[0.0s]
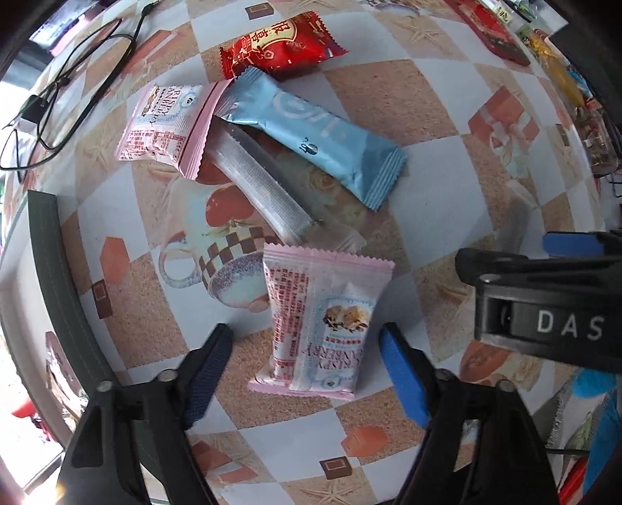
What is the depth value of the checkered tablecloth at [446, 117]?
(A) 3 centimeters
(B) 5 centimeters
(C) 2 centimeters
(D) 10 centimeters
D
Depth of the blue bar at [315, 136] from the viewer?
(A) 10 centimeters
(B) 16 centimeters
A
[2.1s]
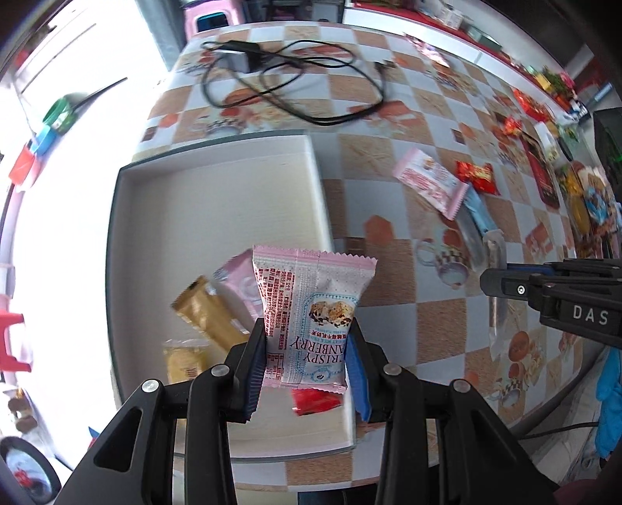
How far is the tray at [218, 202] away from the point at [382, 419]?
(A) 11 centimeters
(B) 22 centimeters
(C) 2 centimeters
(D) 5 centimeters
B
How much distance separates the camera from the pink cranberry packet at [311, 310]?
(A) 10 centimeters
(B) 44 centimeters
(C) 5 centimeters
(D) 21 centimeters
A
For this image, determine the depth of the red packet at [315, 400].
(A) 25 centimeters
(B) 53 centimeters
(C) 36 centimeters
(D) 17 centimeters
D
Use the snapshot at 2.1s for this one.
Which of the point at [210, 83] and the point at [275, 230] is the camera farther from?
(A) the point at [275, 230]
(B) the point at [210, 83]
B
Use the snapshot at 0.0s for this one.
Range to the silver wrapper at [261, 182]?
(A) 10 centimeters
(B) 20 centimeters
A
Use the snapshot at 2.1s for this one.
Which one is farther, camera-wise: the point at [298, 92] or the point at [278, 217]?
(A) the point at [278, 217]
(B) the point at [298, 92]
B
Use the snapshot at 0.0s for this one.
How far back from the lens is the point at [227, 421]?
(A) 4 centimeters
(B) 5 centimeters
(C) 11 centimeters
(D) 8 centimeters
C
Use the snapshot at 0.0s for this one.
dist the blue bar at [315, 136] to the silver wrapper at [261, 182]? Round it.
3 centimeters
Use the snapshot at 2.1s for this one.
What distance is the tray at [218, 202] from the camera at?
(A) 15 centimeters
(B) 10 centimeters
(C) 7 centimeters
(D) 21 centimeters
D
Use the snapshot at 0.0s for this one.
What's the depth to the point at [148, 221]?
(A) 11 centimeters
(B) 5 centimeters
A
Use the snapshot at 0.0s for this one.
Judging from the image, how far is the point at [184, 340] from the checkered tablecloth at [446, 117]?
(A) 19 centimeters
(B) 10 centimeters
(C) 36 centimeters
A
